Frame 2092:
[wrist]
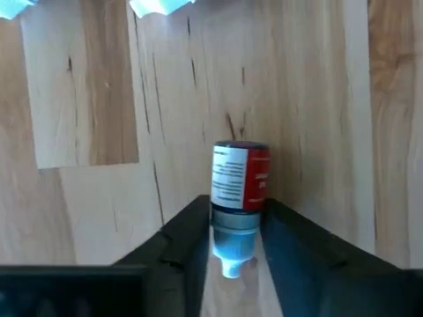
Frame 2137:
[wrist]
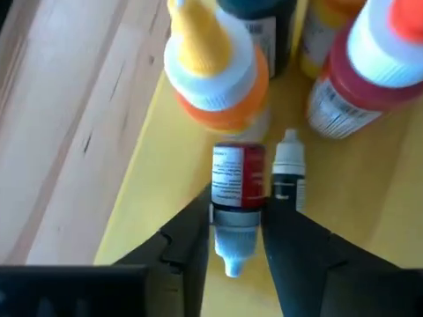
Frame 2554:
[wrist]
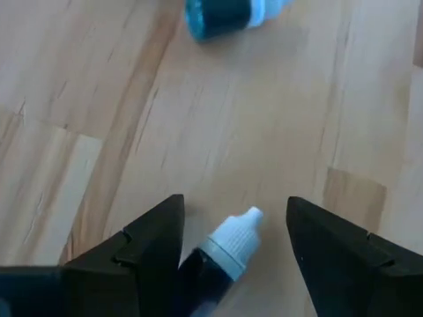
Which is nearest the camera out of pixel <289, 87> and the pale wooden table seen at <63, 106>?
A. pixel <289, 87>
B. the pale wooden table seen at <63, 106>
B
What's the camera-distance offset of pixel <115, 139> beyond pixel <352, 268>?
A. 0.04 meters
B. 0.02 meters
A
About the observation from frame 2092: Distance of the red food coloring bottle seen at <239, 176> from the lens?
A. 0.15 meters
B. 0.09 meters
B
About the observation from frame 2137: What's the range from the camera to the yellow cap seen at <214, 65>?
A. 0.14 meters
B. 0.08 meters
B
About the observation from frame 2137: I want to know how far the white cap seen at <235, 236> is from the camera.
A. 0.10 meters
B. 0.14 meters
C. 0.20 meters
A
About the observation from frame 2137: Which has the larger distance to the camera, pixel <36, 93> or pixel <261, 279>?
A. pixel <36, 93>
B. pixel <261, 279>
A
